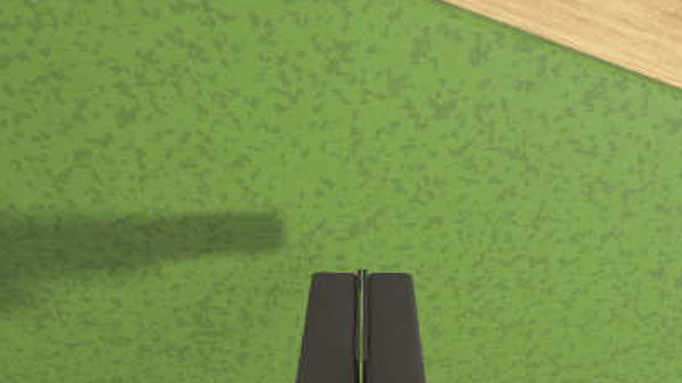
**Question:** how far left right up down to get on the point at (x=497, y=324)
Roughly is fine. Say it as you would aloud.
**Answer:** Right by two inches, then down by two inches.

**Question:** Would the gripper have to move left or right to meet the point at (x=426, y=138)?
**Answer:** Right.

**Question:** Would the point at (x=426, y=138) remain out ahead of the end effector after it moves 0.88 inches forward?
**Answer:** Yes.

